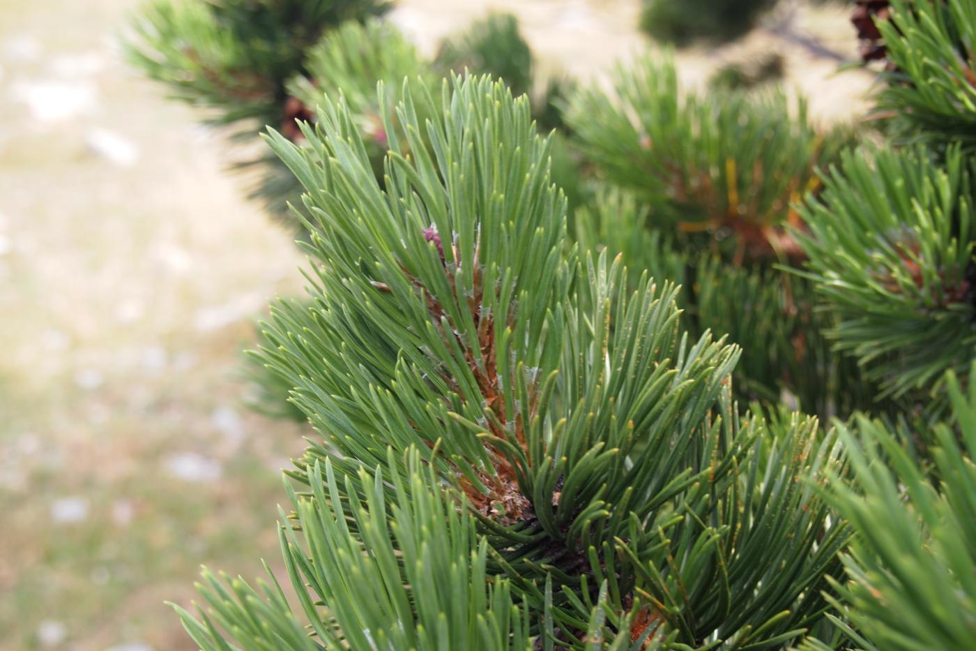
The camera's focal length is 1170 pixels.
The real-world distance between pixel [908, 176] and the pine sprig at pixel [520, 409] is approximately 14.9cm.
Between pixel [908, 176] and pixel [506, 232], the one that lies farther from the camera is pixel [908, 176].
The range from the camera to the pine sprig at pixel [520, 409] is 28.8cm.
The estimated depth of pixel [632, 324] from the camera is 29.0cm.
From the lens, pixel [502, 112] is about 28.4cm away.
